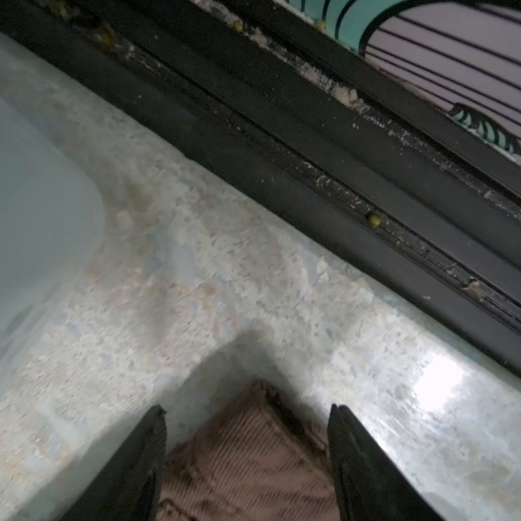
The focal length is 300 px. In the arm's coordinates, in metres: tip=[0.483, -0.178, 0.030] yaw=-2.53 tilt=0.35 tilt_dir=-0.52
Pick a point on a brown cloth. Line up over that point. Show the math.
Brown cloth: at (250, 470)
Spot straight below the gripper: (244, 410)
Error right in the picture ≈ 0.002 m
Error up in the picture ≈ -0.020 m
Picture right, in the arm's axes = (cos(yaw), sin(yaw)) = (cos(-2.53), sin(-2.53)) = (-0.819, -0.574)
Picture up, in the arm's axes = (-sin(yaw), cos(yaw)) = (0.574, -0.819)
Move = error right · picture right + error up · picture up = 0.002 · (-0.819, -0.574) + (-0.020) · (0.574, -0.819) = (-0.013, 0.015) m
New position = tip + move = (0.483, -0.178) + (-0.013, 0.015) = (0.470, -0.163) m
Distance to move = √((-0.013)² + 0.015²) = 0.01985 m
Lined up before the move (within 0.02 m)? 0.01985 < 0.02, so yes
